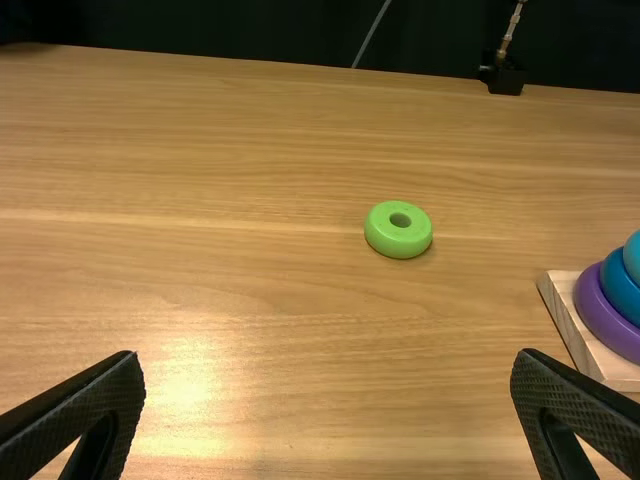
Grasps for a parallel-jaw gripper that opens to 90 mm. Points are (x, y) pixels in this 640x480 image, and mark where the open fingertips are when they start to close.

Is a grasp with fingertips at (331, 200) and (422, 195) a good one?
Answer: No

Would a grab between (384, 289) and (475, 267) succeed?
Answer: No

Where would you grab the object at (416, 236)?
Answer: [[351, 222], [443, 248]]

